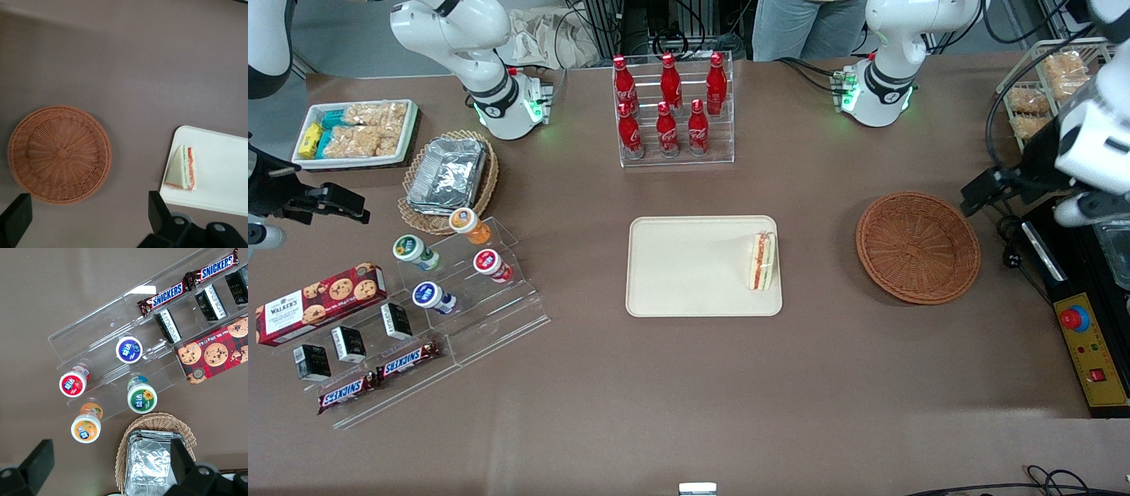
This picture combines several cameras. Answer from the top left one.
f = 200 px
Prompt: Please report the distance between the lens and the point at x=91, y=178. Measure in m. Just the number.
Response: 0.61

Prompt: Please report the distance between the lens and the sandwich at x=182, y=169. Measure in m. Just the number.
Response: 0.63

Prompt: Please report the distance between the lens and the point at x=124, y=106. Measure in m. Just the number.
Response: 0.62

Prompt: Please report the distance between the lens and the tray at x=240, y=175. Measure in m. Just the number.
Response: 0.69

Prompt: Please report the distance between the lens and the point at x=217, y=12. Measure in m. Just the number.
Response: 0.62

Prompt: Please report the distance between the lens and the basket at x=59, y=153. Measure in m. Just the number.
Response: 0.61

